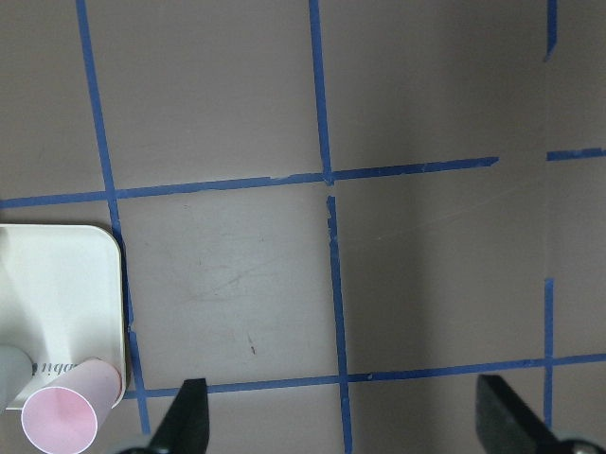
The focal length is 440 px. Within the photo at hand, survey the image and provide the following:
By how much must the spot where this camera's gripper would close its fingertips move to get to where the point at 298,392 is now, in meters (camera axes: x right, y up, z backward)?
(-0.021, -0.136, -0.358)

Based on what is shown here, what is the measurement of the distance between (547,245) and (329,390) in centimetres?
29.8

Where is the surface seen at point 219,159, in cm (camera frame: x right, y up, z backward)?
(-9.3, 7.5, -47.3)

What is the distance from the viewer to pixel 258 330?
0.51m

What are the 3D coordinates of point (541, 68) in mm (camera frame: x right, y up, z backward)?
(246, 168, -458)

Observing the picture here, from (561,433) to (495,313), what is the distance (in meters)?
0.18

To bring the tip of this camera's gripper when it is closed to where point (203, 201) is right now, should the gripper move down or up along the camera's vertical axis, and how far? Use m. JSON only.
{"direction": "up", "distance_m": 0.087}

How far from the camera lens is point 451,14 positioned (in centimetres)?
44.9

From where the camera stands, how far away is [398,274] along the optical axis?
49.5cm

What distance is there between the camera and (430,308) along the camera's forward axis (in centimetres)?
50.1

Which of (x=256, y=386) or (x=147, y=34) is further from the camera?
(x=256, y=386)

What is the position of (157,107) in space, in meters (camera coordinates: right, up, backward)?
(-0.156, 0.128, -0.464)

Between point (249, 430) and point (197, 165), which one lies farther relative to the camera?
point (249, 430)

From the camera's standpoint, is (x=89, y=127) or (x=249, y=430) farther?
(x=249, y=430)

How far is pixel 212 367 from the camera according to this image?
0.51 meters

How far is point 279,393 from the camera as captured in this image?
518mm

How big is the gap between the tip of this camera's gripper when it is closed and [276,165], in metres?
0.34

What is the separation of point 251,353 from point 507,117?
38.4 centimetres

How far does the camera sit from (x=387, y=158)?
0.47m

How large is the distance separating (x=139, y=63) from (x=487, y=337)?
487mm

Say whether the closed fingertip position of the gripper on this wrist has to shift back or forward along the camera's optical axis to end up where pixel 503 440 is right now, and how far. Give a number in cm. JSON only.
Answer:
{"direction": "back", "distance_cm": 3.5}

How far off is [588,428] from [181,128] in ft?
1.94

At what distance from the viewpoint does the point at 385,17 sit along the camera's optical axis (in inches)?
17.69

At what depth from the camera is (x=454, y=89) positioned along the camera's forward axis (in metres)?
0.46

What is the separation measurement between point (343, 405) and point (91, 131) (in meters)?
0.42
